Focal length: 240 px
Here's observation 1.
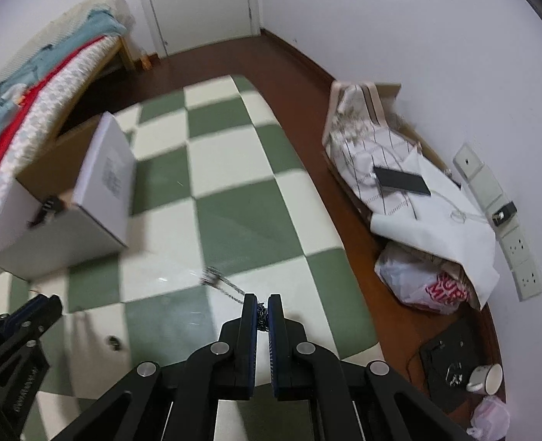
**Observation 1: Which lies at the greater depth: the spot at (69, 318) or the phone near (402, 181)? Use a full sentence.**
Of the spot at (69, 318) and the phone near (402, 181), the more distant from the viewpoint is the phone near (402, 181).

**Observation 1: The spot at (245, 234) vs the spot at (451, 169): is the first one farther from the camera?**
no

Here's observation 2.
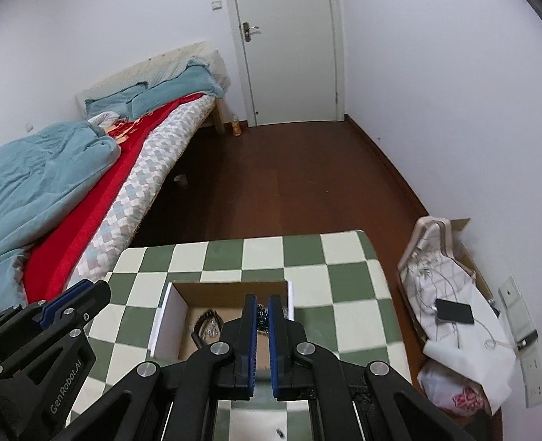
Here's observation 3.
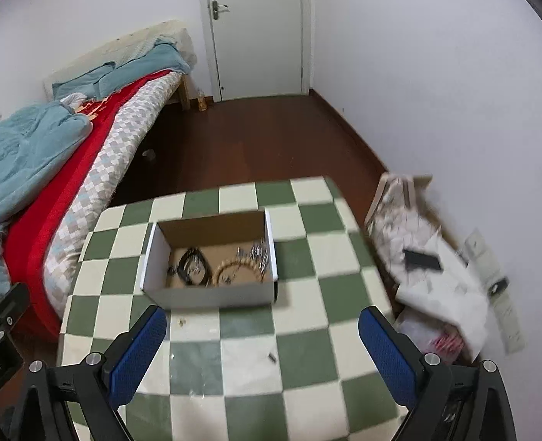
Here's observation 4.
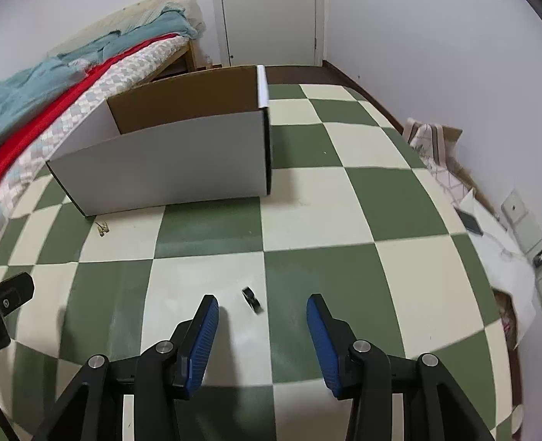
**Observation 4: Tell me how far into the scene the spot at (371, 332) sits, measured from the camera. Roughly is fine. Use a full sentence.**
From the lens, the spot at (371, 332) is about 12 centimeters away.

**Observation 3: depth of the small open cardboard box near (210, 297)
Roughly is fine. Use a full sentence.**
From the look of it, the small open cardboard box near (210, 297) is 30 centimeters from the camera.

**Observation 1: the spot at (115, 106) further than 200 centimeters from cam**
no

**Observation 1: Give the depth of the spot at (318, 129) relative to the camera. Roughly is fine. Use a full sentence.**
The distance from the camera to the spot at (318, 129) is 95 centimeters.

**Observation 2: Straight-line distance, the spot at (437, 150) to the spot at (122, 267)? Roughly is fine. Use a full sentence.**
From the spot at (437, 150) to the spot at (122, 267) it is 125 centimeters.

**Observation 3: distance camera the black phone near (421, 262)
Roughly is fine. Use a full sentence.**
Along the camera's viewing axis, the black phone near (421, 262) is 64 centimeters out.

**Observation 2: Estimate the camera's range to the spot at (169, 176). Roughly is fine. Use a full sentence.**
The spot at (169, 176) sits 167 centimeters from the camera.

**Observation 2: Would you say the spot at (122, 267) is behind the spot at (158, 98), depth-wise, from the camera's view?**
no

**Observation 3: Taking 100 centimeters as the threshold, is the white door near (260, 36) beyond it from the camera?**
yes

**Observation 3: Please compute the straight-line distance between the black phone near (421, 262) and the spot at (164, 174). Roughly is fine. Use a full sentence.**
The distance of the black phone near (421, 262) from the spot at (164, 174) is about 137 centimeters.

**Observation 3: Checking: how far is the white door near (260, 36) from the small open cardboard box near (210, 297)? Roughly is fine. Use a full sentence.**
The white door near (260, 36) and the small open cardboard box near (210, 297) sit about 225 centimeters from each other.

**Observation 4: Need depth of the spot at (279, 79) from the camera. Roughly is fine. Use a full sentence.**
In camera coordinates, the spot at (279, 79) has a depth of 164 centimeters.

